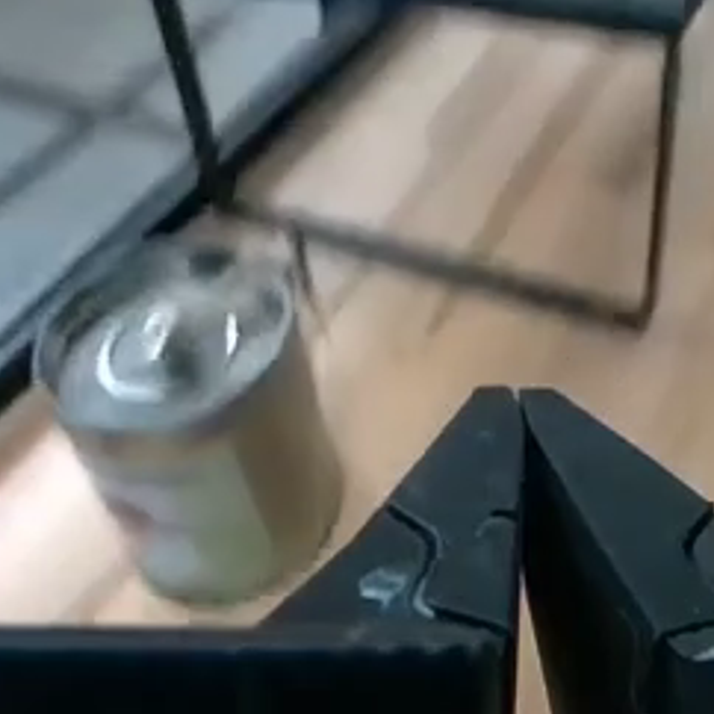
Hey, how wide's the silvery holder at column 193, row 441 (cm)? 7.0 cm
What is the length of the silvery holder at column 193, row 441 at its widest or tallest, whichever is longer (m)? 0.117 m
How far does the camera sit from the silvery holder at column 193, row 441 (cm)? 25.9 cm
